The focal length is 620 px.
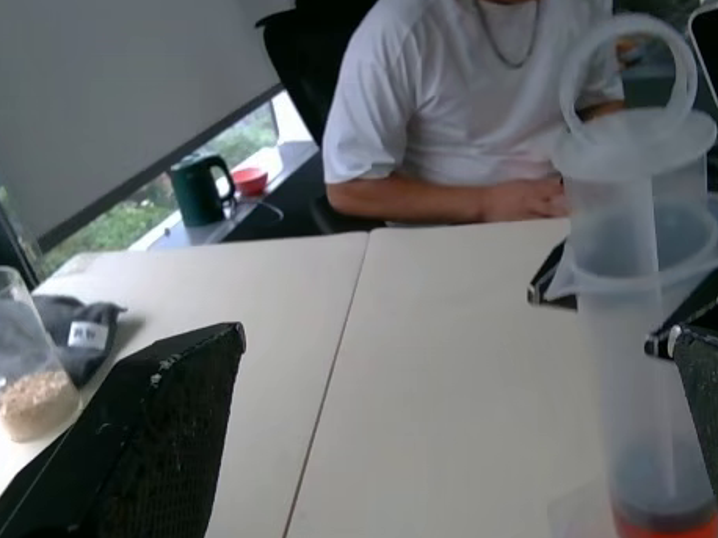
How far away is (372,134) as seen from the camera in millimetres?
969

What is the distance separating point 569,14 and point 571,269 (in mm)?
992

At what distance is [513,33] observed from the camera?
97.1 cm

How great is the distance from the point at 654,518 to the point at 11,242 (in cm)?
100.9

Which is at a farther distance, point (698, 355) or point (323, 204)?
point (323, 204)

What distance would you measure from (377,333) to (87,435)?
1.599ft

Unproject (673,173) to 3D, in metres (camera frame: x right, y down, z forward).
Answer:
(0.070, -0.021, 0.136)

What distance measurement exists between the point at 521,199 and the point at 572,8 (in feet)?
1.11

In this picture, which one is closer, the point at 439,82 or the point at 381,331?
the point at 381,331

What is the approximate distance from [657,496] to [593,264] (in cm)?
8.7

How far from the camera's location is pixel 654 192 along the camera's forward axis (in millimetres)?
139

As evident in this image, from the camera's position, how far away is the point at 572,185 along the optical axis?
143 mm

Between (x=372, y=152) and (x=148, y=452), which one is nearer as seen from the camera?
(x=148, y=452)

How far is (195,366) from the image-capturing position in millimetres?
84

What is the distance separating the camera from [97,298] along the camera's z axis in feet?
2.25

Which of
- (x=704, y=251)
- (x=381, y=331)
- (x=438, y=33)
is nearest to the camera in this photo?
(x=704, y=251)

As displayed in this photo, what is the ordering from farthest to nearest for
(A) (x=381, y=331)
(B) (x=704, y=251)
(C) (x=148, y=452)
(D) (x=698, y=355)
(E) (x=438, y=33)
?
(E) (x=438, y=33)
(A) (x=381, y=331)
(B) (x=704, y=251)
(D) (x=698, y=355)
(C) (x=148, y=452)

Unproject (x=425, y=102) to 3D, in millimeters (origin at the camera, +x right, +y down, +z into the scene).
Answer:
(104, -257, 971)

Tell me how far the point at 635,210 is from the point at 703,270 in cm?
2.1

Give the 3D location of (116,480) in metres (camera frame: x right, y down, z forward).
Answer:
(-0.024, 0.021, 0.063)

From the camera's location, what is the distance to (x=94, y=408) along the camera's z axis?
0.07m

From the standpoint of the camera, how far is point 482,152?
103.0 cm

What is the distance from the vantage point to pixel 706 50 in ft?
0.62
